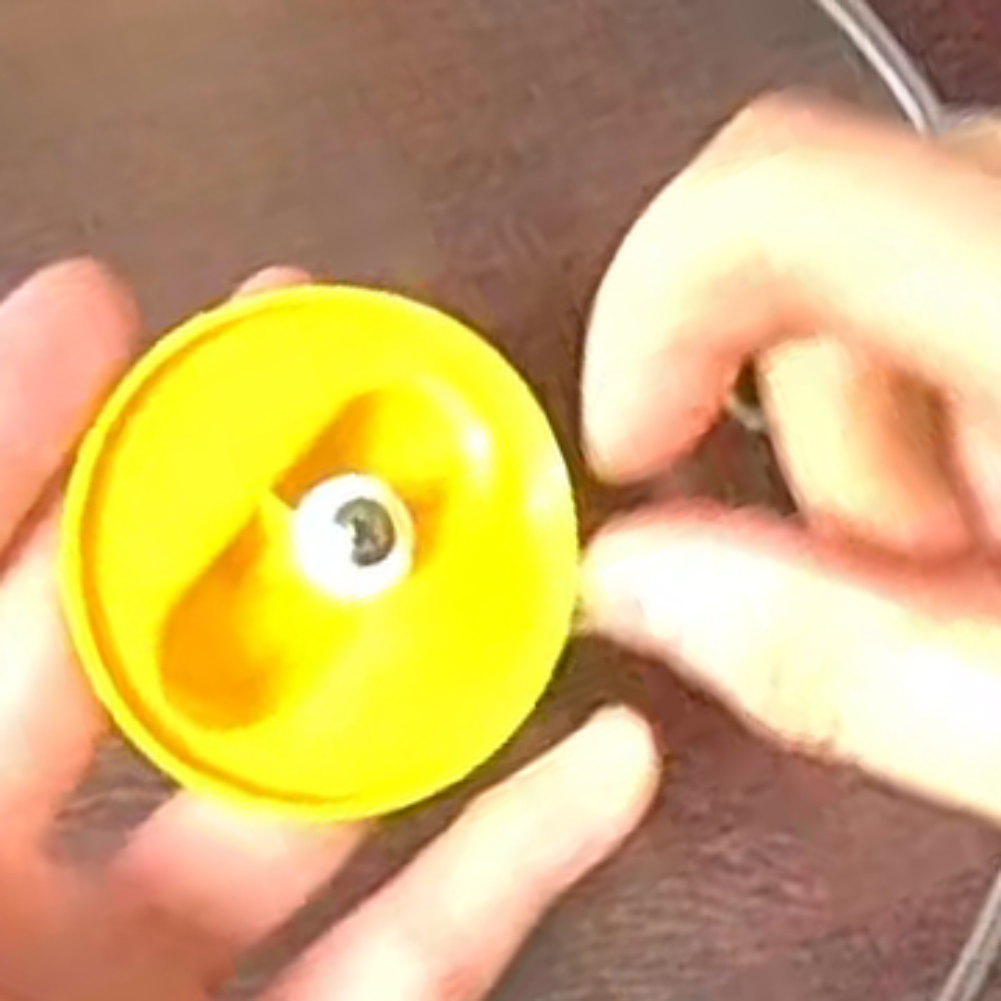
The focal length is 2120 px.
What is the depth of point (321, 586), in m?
0.218
